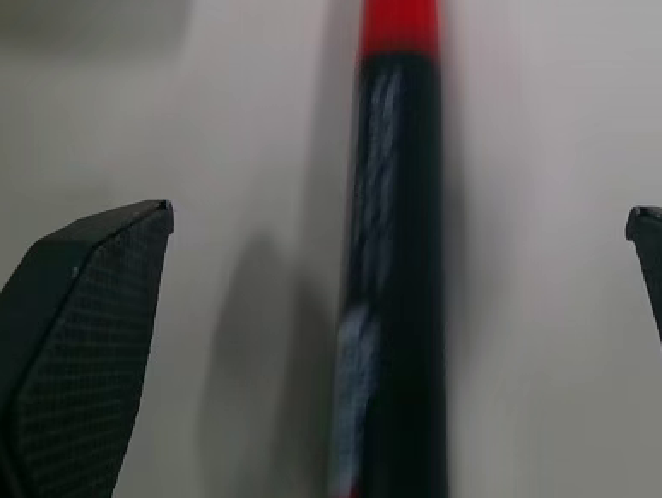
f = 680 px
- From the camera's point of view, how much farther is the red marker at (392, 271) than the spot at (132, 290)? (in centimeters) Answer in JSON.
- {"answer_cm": 3.3}
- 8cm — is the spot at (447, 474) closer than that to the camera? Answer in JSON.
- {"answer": false}
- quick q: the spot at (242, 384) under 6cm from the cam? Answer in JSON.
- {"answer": false}
